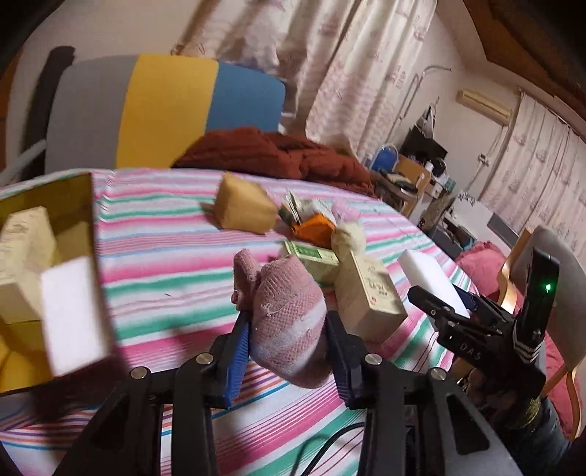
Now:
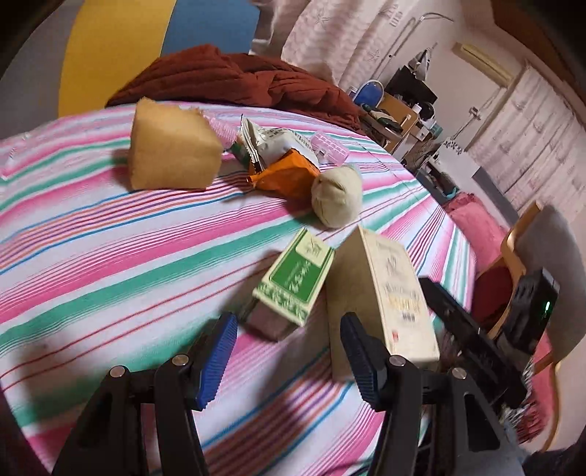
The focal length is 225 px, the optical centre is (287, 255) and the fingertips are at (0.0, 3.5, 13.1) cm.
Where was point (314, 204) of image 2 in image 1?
[333, 248]
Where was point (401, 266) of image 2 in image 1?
[378, 270]
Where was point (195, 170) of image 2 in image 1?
[260, 222]
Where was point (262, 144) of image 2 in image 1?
[300, 209]
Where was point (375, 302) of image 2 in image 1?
[361, 287]
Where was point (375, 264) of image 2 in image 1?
[361, 269]
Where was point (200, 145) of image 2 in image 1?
[264, 206]
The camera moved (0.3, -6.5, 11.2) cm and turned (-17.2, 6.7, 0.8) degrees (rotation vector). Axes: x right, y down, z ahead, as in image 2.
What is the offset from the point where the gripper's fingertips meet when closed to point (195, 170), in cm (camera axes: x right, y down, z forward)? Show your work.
In image 1: (260, 222)
Lens distortion: too large to triangulate
Depth: about 16.4 cm
Right of the camera: about -7.6 cm
Down from the camera: about -6.9 cm
From the fingertips = (right, down, depth) - fingertips = (-7.6, -6.9, 16.4) - (0.0, 3.5, 13.1) = (-7.6, -10.4, 3.3) cm
Between the fingers? no
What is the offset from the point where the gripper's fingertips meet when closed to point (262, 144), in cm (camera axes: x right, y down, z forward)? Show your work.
In image 1: (300, 209)
Lens distortion: too large to triangulate
Depth: about 18.1 cm
Right of the camera: about -2.3 cm
Down from the camera: about -9.8 cm
From the fingertips = (right, down, depth) - fingertips = (-2.3, -9.8, 18.1) - (0.0, 3.5, 13.1) = (-2.3, -13.3, 5.0) cm
Between the fingers? no
